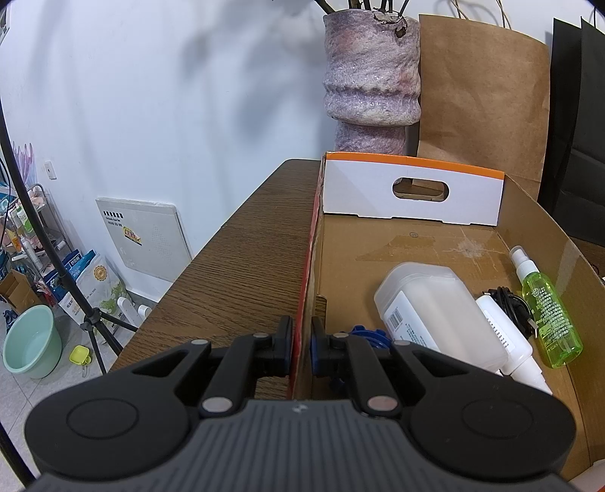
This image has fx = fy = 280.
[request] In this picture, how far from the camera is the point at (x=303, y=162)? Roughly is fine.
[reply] Its depth is about 472 millimeters.
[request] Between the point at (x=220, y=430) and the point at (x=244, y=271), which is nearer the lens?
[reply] Pretty sure it's the point at (x=220, y=430).
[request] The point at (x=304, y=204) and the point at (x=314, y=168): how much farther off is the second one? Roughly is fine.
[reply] 91 millimeters, approximately.
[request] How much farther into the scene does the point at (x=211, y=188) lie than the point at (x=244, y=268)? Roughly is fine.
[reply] Around 360 millimeters, I think.
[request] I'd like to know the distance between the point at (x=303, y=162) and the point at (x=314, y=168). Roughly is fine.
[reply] Around 36 millimeters, point to point.
